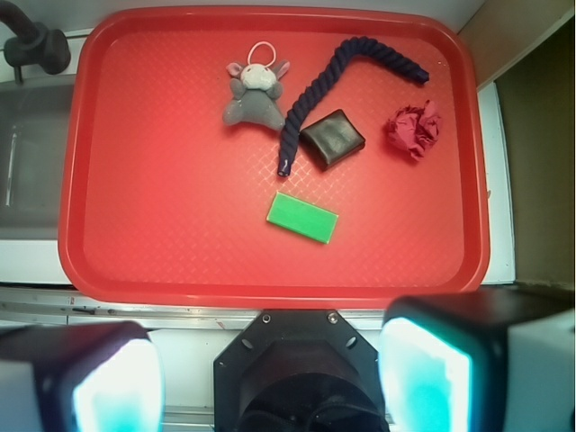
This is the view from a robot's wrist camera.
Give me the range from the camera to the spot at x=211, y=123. Around 11.8 inches.
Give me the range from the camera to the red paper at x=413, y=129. Around 10.6 inches.
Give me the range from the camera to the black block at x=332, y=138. Around 10.9 inches.
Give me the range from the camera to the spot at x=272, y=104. Around 10.9 inches.
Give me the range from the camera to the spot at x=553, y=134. Around 9.9 inches.
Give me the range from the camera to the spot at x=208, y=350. Around 11.2 inches.
